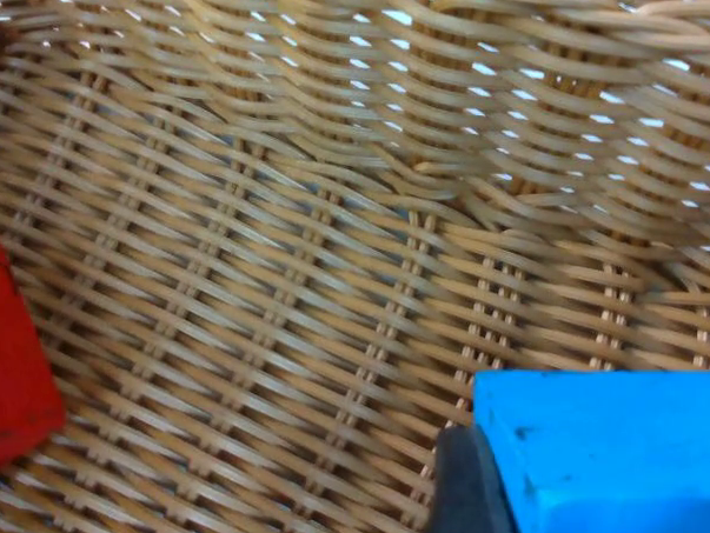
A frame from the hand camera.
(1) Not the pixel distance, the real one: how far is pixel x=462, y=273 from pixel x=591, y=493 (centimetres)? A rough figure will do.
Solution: approx 9 cm
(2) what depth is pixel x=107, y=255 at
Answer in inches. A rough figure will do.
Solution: I'd estimate 7 in.
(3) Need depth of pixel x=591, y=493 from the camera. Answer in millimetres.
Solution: About 79 mm.
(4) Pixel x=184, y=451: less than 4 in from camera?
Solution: Nope.
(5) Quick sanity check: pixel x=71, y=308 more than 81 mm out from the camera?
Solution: Yep.
